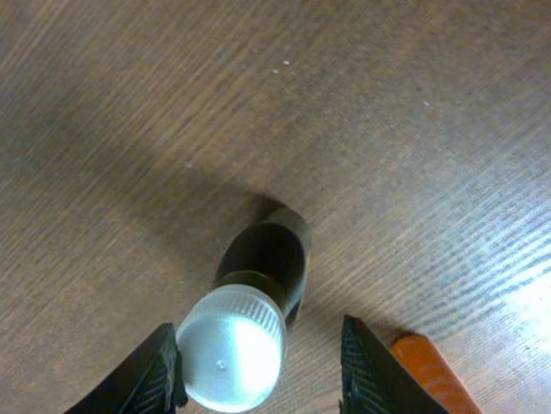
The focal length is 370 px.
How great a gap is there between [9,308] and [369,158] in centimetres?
23.4

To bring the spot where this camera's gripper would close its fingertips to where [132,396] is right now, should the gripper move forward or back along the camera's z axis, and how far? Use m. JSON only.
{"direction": "back", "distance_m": 0.035}

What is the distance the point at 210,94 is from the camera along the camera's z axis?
0.192 meters

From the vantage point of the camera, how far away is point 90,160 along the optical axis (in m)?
0.201

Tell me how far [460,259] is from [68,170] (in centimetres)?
22.0

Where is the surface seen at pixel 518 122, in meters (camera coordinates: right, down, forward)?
(0.117, -0.041, 0.189)

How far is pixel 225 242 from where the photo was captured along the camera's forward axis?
206mm

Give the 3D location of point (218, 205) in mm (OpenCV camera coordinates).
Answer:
(-31, -1, 202)

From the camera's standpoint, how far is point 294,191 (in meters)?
0.199

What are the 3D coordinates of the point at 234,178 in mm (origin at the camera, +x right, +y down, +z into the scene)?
(-22, -15, 199)

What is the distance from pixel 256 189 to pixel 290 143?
30 mm

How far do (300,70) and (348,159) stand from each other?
51 millimetres

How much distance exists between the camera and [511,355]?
211 millimetres

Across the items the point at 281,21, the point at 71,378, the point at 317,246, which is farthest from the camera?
the point at 71,378

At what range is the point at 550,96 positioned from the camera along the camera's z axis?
0.187 meters

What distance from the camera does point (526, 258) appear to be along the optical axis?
201 mm

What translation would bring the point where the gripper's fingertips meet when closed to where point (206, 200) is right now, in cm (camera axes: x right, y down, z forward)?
(-3.0, -3.8, 10.8)

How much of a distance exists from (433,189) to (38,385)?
10.56 inches

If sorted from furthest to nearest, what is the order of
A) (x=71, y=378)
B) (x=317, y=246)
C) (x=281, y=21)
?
(x=71, y=378), (x=317, y=246), (x=281, y=21)

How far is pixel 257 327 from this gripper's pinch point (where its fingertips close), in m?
0.005

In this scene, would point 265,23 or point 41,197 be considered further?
point 41,197

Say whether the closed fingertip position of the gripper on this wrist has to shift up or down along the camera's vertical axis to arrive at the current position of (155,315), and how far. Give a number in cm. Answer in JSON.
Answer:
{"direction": "down", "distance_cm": 3.0}

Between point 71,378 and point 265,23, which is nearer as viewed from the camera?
point 265,23

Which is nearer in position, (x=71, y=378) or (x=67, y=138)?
(x=67, y=138)

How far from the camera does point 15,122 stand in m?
0.199

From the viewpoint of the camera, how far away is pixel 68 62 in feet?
0.629

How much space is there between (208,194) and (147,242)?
0.150ft
